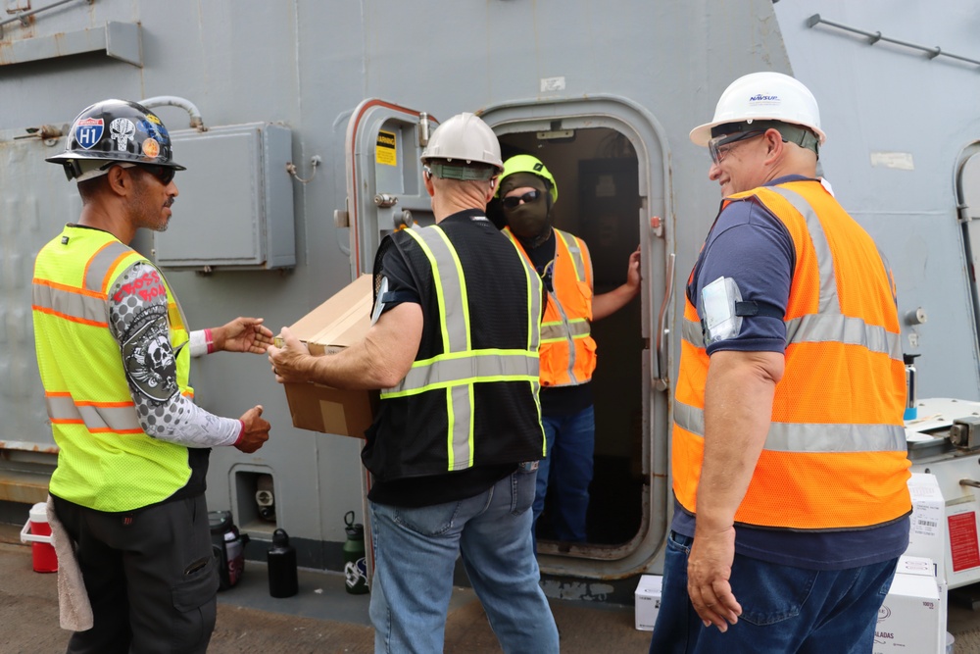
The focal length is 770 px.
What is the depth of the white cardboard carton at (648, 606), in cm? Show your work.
Edges: (649, 574), (644, 631)
Actual size ≈ 26.5 cm
Size in pixels = sqrt((649 - 644)^2 + (631 - 574)^2) = 57 px
Depth = focal length * actual size / size in pixels = 770 * 26.5 / 57 = 358.0 cm
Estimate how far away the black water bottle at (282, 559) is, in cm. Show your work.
Edges: (279, 528), (284, 598)
Actual size ≈ 37.5 cm
Size in pixels = sqrt((284 - 279)^2 + (598 - 528)^2) = 70 px
Depth = focal length * actual size / size in pixels = 770 * 37.5 / 70 = 412.5 cm
